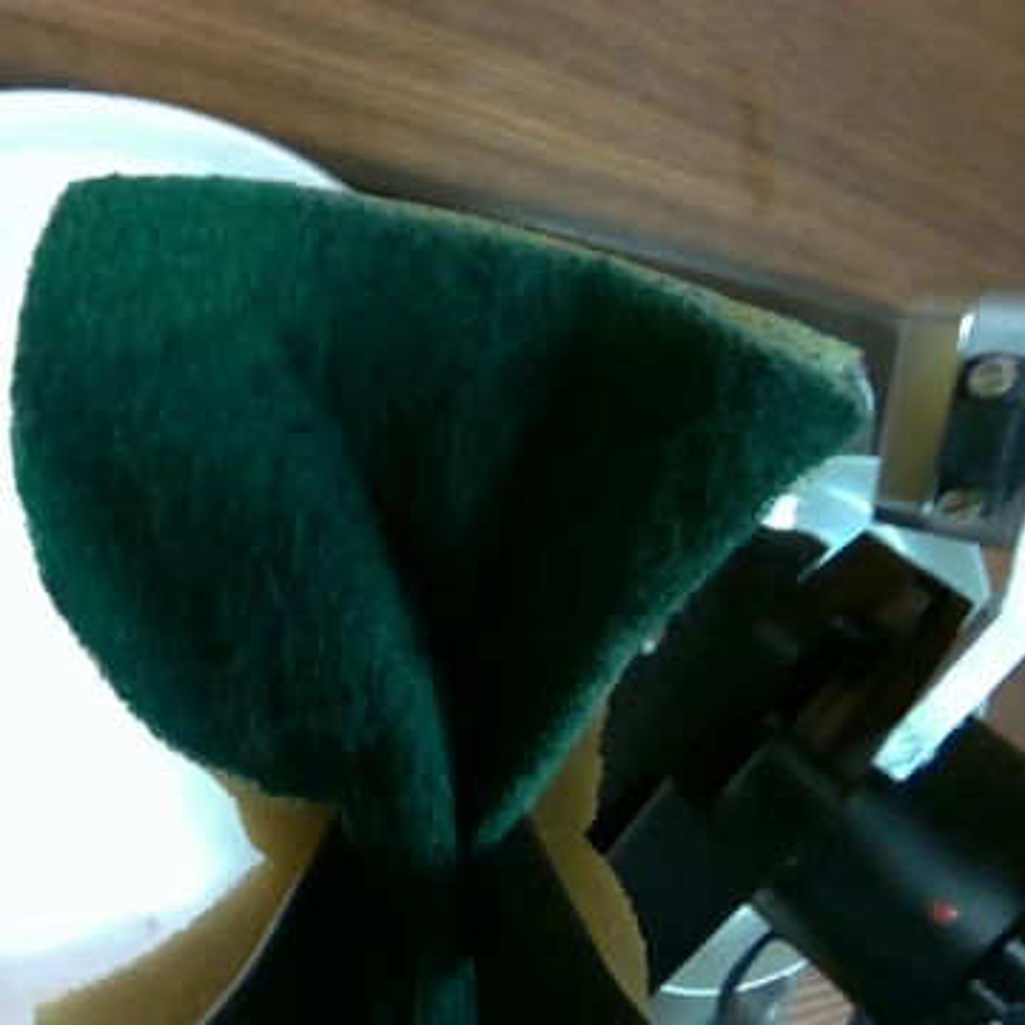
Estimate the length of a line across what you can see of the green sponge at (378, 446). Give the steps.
Physical size ~ 5.1 cm
Opposite edges: (193, 755), (508, 230)
Size in pixels = sqrt((508 - 193)**2 + (755 - 230)**2) = 612 px
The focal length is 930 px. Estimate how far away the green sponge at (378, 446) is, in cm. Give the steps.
Depth = focal length * physical size / size in pixels = 930 * 5.1 / 612 = 7.8 cm
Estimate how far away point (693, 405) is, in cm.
7.4
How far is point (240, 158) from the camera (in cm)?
18.2
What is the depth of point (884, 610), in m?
0.172
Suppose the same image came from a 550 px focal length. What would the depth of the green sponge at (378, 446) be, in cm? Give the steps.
Depth = focal length * physical size / size in pixels = 550 * 5.1 / 612 = 4.6 cm
